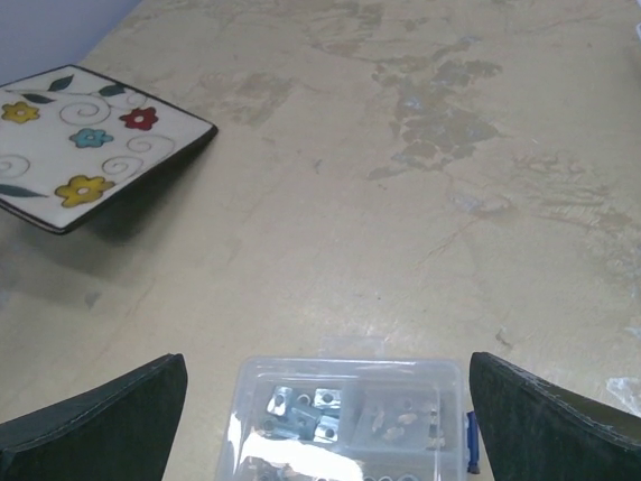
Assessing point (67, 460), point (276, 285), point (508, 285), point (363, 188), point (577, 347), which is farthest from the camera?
point (363, 188)

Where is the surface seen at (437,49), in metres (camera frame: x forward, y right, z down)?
(0.494, 0.120, -0.195)

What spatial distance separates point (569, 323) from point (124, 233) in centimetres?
38.8

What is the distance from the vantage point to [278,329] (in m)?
0.36

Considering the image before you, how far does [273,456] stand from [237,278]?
14.8 cm

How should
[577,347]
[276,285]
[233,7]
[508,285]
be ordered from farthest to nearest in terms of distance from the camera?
[233,7], [276,285], [508,285], [577,347]

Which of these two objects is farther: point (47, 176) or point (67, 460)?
point (47, 176)

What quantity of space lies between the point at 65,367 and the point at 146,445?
33.3 centimetres

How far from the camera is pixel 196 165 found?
1.636ft

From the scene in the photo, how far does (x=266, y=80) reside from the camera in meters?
0.55

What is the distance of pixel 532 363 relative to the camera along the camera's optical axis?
11.49 inches

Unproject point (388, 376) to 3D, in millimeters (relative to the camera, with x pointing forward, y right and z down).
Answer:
(282, 40, 79)

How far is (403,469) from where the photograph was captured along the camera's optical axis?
266mm

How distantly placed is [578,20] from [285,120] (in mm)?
300

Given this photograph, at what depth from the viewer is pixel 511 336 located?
30.6 centimetres

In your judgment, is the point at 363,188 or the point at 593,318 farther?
the point at 363,188

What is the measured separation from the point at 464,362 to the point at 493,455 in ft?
0.62

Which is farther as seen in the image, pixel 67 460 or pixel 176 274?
pixel 176 274

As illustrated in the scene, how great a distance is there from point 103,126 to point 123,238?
0.404 feet

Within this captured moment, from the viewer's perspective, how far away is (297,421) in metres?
0.30

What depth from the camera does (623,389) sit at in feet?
0.88

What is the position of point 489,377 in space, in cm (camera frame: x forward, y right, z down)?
(12.7, 4.4, 3.6)

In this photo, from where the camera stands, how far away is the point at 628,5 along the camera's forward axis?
1.479 ft
